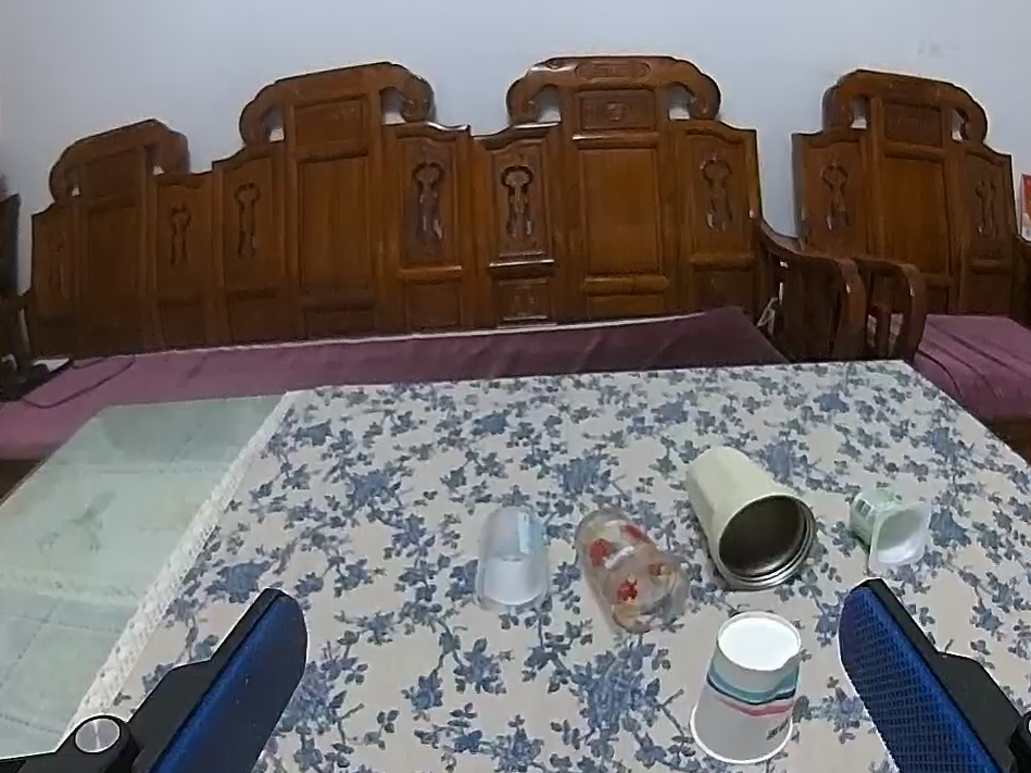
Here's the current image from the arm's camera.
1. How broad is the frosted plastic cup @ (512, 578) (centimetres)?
About 5.6cm across.
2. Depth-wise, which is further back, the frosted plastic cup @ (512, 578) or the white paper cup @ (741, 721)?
It's the frosted plastic cup.
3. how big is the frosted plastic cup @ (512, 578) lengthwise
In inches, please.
Approximately 3.5in.
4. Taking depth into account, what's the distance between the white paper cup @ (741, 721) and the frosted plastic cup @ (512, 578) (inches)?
Roughly 9.0in in a straight line.
